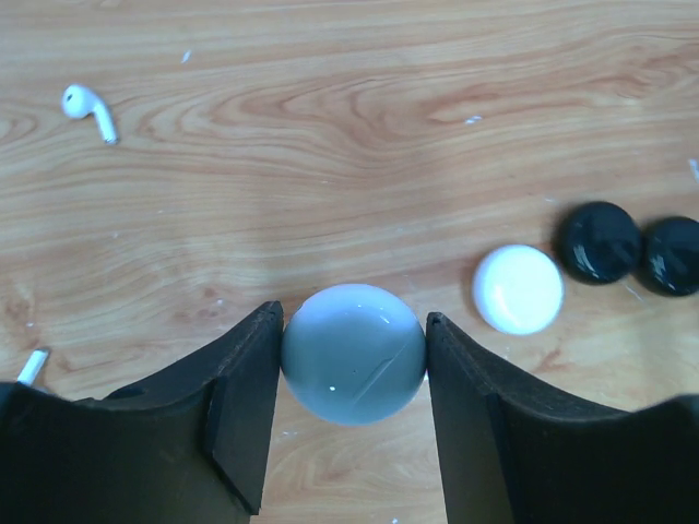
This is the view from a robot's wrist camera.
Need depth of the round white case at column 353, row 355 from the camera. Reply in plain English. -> It's about 5.2 in away.
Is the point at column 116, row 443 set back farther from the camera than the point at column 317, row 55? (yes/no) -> no
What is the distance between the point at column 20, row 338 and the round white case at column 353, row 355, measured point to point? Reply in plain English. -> Roughly 7.1 in in a straight line.
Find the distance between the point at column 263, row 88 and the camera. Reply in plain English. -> Close to 9.2 in.
